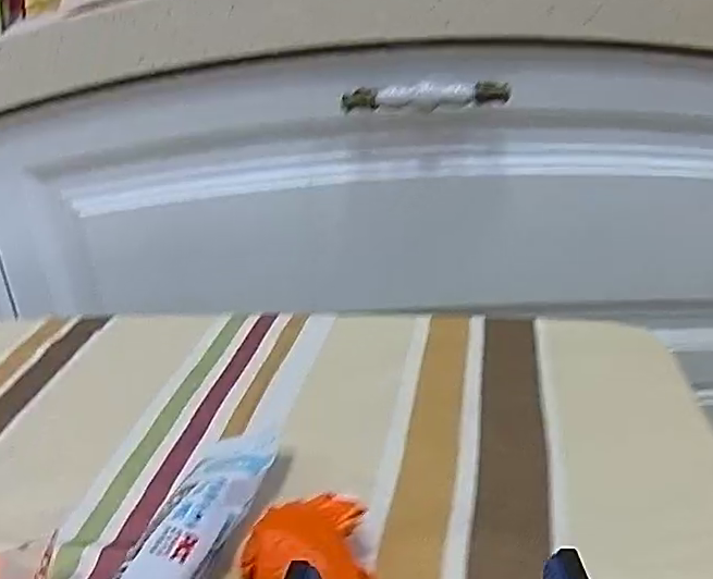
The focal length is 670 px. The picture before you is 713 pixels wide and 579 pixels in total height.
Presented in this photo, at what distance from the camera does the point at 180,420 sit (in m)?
0.322

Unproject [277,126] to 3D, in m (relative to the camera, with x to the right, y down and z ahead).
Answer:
(-0.061, -0.125, 0.498)

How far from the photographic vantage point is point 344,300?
0.552m

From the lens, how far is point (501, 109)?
48.2 centimetres

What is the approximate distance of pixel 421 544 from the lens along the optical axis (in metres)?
0.225

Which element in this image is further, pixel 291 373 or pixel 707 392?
pixel 707 392

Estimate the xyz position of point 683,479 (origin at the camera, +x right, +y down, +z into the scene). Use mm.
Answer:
(132, 74, 239)

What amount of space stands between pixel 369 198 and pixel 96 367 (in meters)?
0.242

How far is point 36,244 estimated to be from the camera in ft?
1.814

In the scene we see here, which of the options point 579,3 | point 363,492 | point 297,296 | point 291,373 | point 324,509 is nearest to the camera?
point 324,509

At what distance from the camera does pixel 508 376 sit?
32.9 cm

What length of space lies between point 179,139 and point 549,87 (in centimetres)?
28.2

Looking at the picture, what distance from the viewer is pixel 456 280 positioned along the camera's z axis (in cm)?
54.0

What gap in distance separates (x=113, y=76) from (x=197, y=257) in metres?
0.166

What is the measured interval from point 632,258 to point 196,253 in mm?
360

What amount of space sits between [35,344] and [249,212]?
7.63 inches

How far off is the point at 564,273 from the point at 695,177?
0.138 meters

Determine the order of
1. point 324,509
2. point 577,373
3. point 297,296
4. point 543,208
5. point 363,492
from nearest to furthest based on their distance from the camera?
1. point 324,509
2. point 363,492
3. point 577,373
4. point 543,208
5. point 297,296

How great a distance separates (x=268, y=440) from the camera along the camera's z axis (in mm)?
275

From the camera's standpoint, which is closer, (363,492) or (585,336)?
(363,492)

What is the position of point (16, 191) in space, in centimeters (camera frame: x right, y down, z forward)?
(-29.8, -9.7, 53.2)

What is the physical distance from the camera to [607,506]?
231 millimetres

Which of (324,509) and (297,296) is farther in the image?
(297,296)
